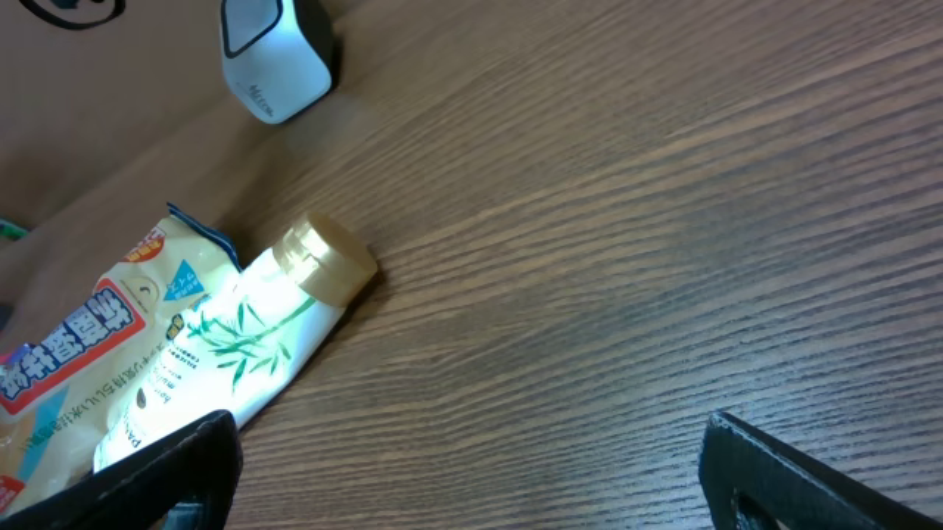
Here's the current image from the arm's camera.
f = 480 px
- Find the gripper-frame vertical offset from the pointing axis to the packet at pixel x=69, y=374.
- Down 0.114 metres
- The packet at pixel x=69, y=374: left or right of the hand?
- Left
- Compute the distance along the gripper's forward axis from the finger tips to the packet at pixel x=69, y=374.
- 0.165 metres
